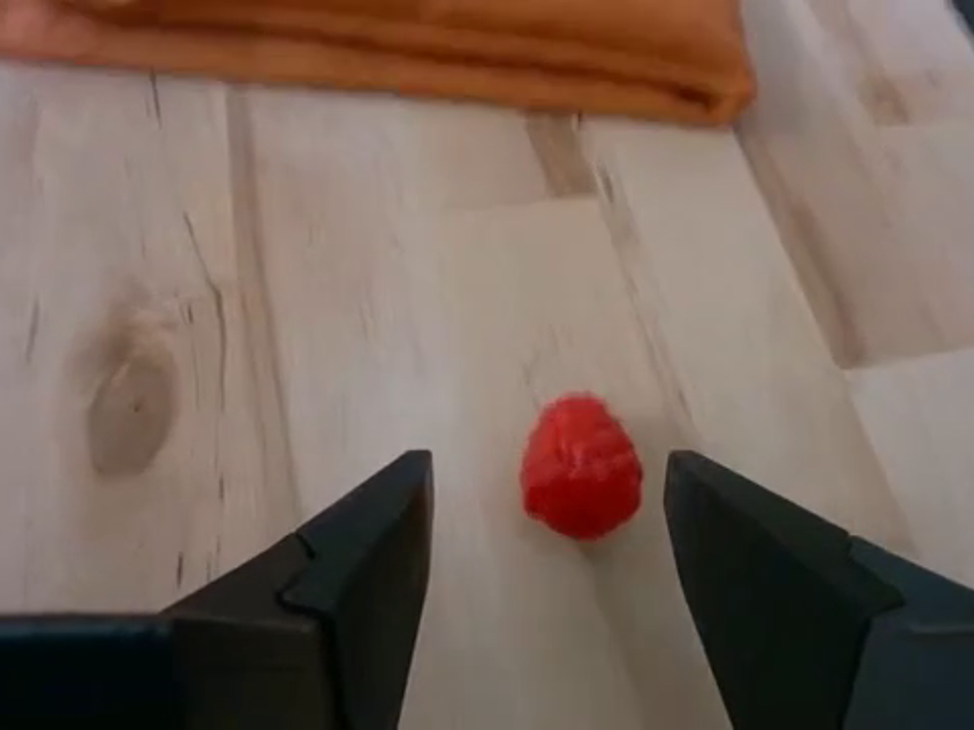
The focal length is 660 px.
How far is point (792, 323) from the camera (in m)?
0.156
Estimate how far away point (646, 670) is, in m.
0.122
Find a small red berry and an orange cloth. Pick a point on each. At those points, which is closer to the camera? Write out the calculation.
Small red berry: at (581, 469), depth ~ 11.8 cm
Orange cloth: at (625, 57), depth ~ 17.3 cm
Depths: 11.8 < 17.3
Answer: small red berry
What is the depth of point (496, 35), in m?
0.172
